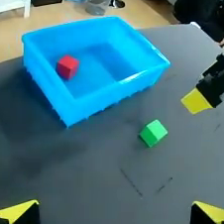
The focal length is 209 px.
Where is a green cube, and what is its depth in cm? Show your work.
Position in the image: (153, 133)
Opposite edges: (142, 142), (162, 125)
Size in pixels = √((162 − 142)² + (142 − 125)²) = 26 px
Real size ≈ 4.5 cm
Distance from the camera = focal length × real size ÷ size in pixels = 209 × 4.5 ÷ 26 = 36.2 cm
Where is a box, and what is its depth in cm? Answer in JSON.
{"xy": [95, 69], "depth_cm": 39.9}
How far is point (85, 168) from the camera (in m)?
0.296
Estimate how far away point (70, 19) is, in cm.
167.2
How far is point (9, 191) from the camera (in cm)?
24.2
